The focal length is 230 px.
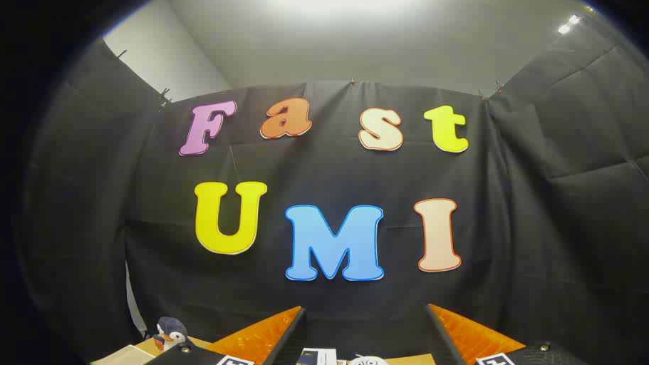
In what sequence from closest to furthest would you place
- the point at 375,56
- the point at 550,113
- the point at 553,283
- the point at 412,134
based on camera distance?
1. the point at 553,283
2. the point at 550,113
3. the point at 412,134
4. the point at 375,56

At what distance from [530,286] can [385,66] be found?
84.32 inches

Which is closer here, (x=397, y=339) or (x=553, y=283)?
(x=553, y=283)

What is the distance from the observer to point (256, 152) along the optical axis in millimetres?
949

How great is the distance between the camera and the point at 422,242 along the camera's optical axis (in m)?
0.75

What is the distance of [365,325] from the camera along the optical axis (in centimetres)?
66.2

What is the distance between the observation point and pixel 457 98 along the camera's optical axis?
38.32 inches

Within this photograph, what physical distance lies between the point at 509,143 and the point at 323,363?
1111 mm

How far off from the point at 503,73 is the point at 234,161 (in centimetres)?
237.0

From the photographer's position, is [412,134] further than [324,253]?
Yes

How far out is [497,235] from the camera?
67.4 centimetres

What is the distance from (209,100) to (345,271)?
3.925 ft

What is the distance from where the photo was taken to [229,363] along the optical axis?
60 mm

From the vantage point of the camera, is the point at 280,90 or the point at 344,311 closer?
the point at 344,311

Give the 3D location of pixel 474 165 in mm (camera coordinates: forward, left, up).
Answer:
(814, -597, 101)

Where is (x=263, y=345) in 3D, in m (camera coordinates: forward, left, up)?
(0.086, 0.035, -0.088)

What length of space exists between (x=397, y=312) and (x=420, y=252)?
26.9 centimetres

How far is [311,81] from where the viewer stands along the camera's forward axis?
107.9 centimetres

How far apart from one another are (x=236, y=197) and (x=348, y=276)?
547 mm

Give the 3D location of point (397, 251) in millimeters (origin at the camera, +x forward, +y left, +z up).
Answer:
(750, -252, -272)

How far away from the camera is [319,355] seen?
490mm

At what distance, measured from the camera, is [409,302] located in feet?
2.22

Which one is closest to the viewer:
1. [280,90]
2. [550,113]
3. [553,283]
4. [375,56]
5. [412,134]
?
[553,283]
